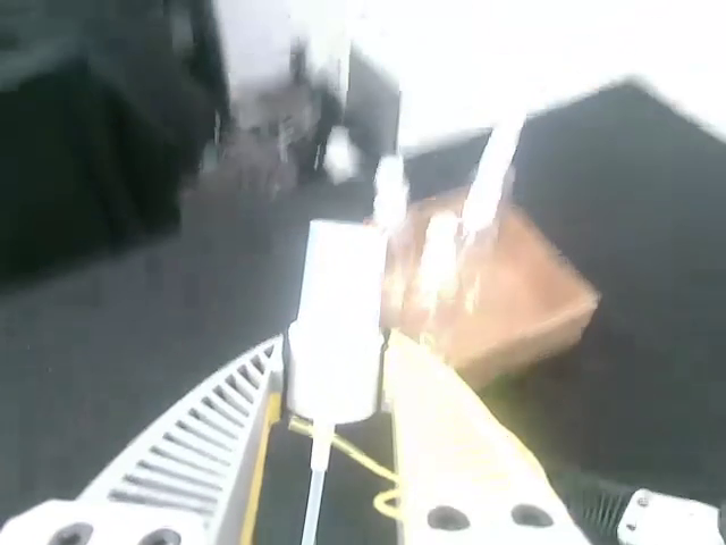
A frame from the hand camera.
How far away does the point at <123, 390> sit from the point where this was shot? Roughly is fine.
45 centimetres
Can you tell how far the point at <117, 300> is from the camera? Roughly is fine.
52 centimetres
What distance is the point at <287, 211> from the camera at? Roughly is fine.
60 centimetres
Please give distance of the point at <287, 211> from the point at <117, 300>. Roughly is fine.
20 centimetres
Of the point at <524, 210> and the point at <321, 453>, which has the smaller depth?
the point at <321, 453>
